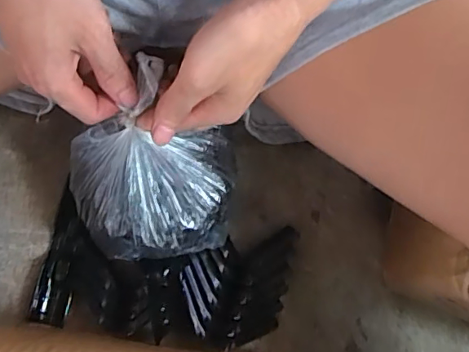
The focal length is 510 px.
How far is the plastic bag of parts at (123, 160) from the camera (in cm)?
41.5
